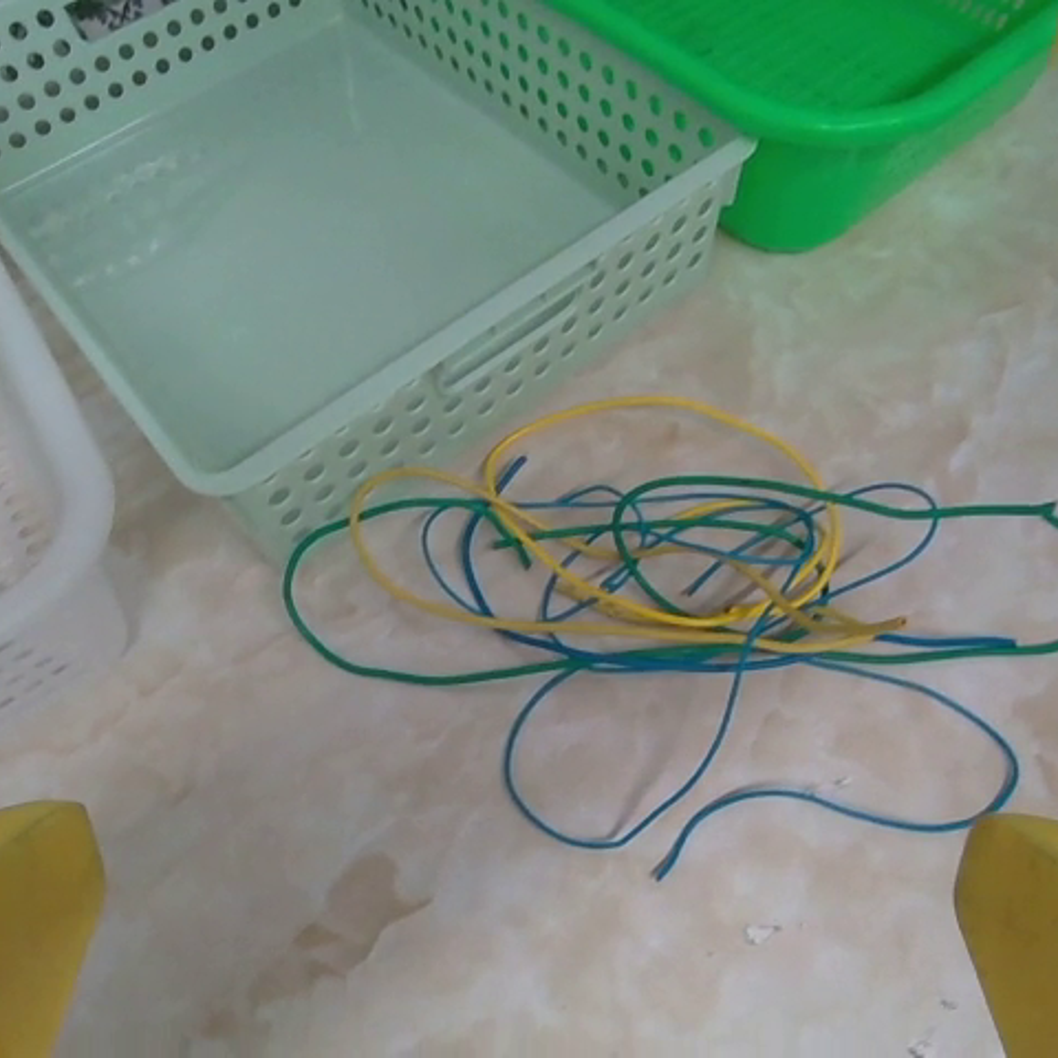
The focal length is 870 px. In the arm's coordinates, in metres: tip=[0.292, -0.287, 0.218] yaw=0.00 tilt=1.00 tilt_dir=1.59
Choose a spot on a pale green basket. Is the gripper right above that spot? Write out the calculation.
Pale green basket: at (494, 375)
Spot straight below the gripper: (549, 984)
Error right in the picture ≈ -0.019 m
Error up in the picture ≈ 0.209 m
Picture right, in the arm's axes = (cos(yaw), sin(yaw)) = (cos(0.00), sin(0.00)) = (1.000, 0.000)
Picture up, in the arm's axes = (-sin(yaw), cos(yaw)) = (0.000, 1.000)
Move = error right × picture right + error up × picture up = -0.019 × (1.000, 0.000) + 0.209 × (0.000, 1.000) = (-0.019, 0.209) m
New position = tip + move = (0.292, -0.287) + (-0.019, 0.209) = (0.273, -0.078) m
Length of the move = √((-0.019)² + 0.209²) = 0.210 m
Lined up (within 0.02 m)? 0.210 ≥ 0.02, so no
